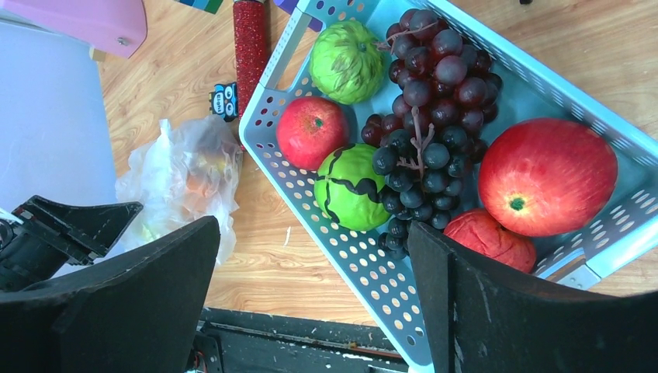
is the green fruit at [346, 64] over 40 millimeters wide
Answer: Yes.
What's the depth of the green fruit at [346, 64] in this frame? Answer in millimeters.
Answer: 281
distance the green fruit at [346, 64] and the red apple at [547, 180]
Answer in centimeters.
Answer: 17
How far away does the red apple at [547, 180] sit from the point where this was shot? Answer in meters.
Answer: 0.19
